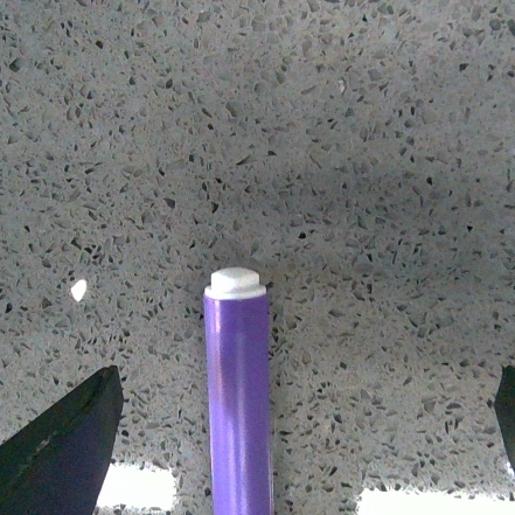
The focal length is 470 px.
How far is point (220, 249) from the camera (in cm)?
12.4
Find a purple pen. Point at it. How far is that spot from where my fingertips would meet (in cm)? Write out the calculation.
Where the fingertips would meet: at (301, 385), depth ≈ 10.2 cm
Purple pen: at (235, 300), depth ≈ 11.2 cm
Forward = object depth − fingertip depth = 11.2 − 10.2 = 1.0 cm
Right of the fingertips ≈ -1.5 cm
Down from the fingertips ≈ -1.8 cm
Straight-line distance = √(forward² + right² + down²) = √(1.0² + (-1.5)² + (-1.8)²) = 2.5 cm
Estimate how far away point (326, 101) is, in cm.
11.7
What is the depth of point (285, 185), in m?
0.121
